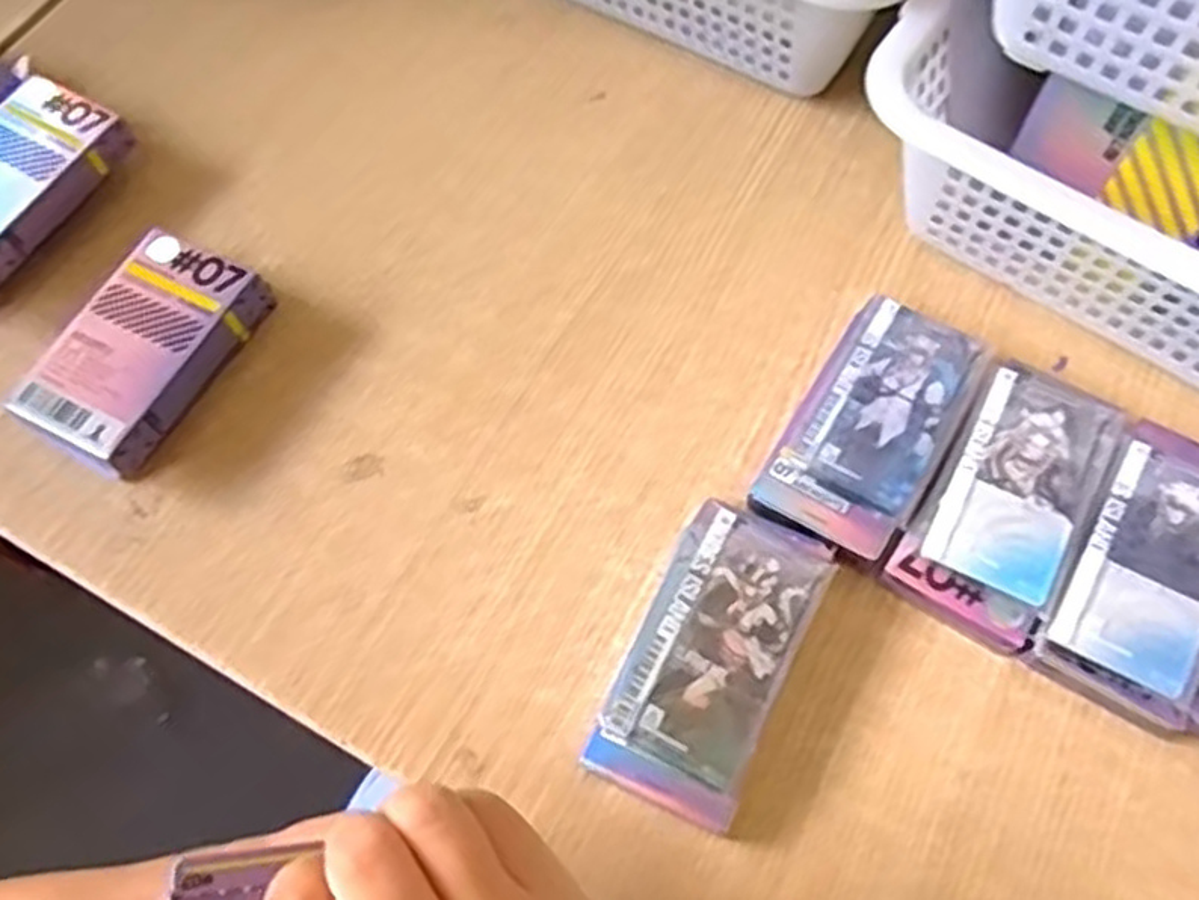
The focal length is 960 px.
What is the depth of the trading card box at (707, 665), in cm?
38.8
